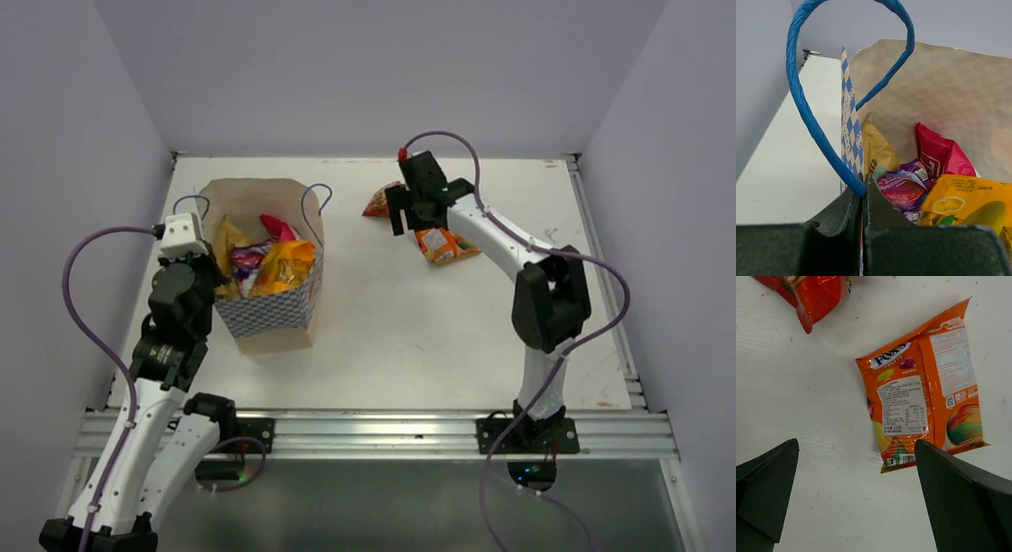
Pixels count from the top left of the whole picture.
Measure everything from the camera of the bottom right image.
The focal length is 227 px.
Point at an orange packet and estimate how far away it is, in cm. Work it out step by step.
Pixel: (923, 402)
Endpoints: (867, 398), (973, 374)
Span in pixels = √((973 − 867)² + (398 − 374)²) = 109 px
Actual span ≈ 11.7 cm
Distance from the camera = focal length × actual span / span in pixels = 227 × 11.7 / 109 = 24.4 cm
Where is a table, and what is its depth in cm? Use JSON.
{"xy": [756, 379], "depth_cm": 24.7}
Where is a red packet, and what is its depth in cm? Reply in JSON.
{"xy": [813, 293], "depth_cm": 17.2}
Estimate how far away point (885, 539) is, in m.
0.303
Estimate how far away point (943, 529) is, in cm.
10.1
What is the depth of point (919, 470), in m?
0.141
